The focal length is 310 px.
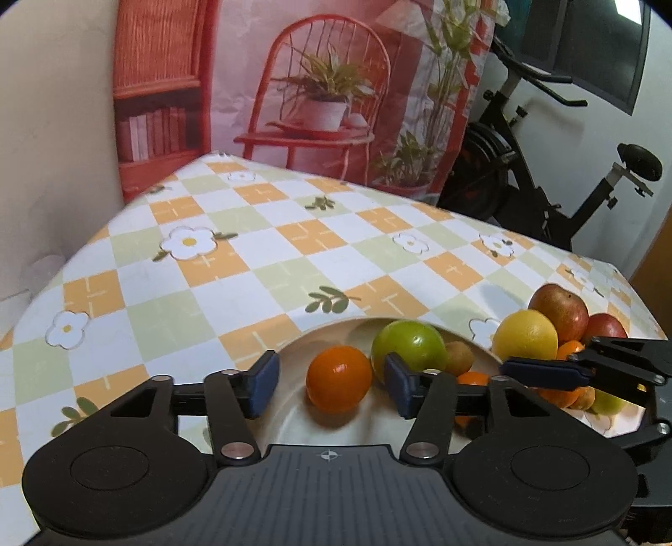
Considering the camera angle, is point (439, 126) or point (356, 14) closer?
point (356, 14)

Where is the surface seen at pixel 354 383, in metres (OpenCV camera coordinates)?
(0.012, 0.051, 0.155)

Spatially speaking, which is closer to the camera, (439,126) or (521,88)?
(439,126)

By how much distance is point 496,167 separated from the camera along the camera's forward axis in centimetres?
112.8

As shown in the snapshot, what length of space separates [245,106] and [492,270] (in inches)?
24.44

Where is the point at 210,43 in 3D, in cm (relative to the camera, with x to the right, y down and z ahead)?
(-24.7, -49.4, 47.0)

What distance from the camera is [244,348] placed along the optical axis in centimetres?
20.3

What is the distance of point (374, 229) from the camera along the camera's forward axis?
36.0 centimetres

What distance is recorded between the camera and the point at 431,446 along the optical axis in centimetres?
6.0

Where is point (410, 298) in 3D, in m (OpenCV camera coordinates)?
(0.072, 0.013, 0.276)

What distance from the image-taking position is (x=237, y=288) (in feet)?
0.799

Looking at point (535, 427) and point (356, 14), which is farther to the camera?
point (356, 14)

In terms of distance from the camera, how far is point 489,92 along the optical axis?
3.442 ft

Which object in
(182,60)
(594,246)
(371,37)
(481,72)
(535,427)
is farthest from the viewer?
(594,246)

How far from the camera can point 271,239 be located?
12.03 inches

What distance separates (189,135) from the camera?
0.583 metres

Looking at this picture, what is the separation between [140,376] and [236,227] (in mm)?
187

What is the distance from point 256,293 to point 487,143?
1.307 meters

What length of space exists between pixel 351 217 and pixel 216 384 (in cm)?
30.6

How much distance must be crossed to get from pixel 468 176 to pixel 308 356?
1.358 metres

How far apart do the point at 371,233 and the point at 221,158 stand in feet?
0.961

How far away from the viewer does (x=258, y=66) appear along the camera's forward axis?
0.571 m

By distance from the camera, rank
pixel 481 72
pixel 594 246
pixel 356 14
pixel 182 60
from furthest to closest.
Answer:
pixel 594 246
pixel 481 72
pixel 356 14
pixel 182 60
